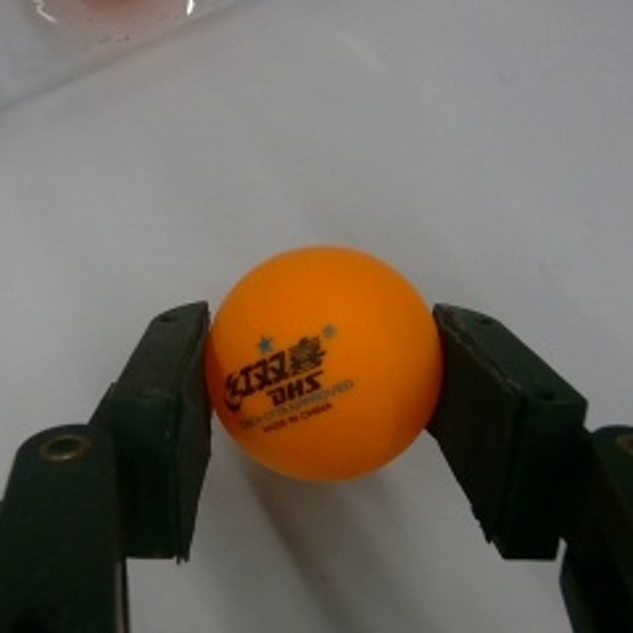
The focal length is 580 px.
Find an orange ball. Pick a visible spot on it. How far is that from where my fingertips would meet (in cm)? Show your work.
Where the fingertips would meet: pixel (318, 349), depth: about 11.2 cm
Orange ball: pixel (323, 352), depth: about 6.9 cm
Ahead = object depth - fingertip depth = 6.9 - 11.2 = -4.3 cm
Right of the fingertips: about -0.3 cm
Down from the fingertips: about -0.2 cm
Distance = sqrt(ahead^2 + right^2 + down^2) = sqrt((-4.3)^2 + (-0.3)^2 + (-0.2)^2) = 4.3 cm
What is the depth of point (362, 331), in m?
0.069
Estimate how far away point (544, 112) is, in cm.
17.0
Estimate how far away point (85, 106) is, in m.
0.158
